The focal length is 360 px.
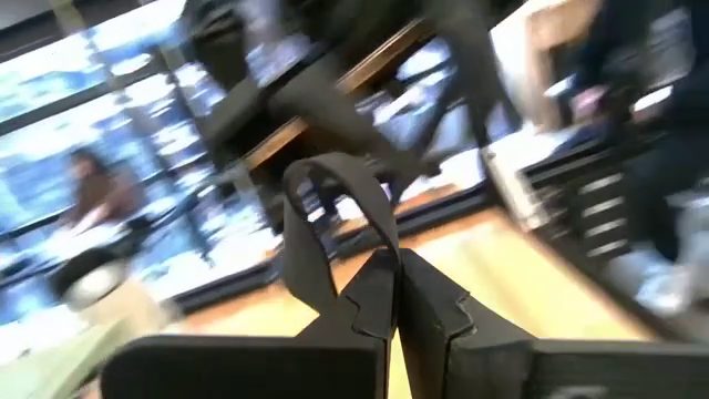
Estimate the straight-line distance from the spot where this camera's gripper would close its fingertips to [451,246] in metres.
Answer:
0.479

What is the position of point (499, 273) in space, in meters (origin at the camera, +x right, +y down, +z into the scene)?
(0.184, 0.091, 0.467)

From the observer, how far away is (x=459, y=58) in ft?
0.520

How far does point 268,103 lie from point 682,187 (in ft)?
4.454

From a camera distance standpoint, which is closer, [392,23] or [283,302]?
[392,23]

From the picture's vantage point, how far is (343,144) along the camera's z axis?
0.176m

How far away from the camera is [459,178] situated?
75.9 cm

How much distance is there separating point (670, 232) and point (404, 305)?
1.404m

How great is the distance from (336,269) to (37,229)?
146.66 inches

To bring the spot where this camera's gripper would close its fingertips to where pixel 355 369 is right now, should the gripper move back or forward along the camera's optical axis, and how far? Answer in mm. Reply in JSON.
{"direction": "back", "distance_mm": 74}

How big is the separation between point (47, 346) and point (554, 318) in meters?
0.526

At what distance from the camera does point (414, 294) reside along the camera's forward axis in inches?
3.11

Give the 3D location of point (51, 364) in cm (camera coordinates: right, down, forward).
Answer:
(-28.4, 14.9, 32.9)

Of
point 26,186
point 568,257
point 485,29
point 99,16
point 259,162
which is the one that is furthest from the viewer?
point 26,186

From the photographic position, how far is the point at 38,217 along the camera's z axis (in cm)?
310.6

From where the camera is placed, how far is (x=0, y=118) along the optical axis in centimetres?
284.6

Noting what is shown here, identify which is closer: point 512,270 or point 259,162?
point 259,162

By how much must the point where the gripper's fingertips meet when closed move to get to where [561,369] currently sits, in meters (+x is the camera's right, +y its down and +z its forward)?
(0.010, -0.003, -0.074)

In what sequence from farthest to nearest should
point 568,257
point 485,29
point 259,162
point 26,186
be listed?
point 26,186, point 568,257, point 259,162, point 485,29

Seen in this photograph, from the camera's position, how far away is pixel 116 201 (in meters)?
2.934

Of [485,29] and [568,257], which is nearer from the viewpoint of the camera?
[485,29]

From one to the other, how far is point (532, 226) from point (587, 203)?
6.67 inches

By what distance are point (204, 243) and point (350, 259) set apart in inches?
77.66

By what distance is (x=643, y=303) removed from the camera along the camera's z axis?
0.347 metres

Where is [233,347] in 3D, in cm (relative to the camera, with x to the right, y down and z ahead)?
(-1.2, 1.4, 3.5)

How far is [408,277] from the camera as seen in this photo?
0.085 meters

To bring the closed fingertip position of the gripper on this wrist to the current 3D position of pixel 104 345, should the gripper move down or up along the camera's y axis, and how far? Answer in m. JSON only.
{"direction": "down", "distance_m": 0.119}
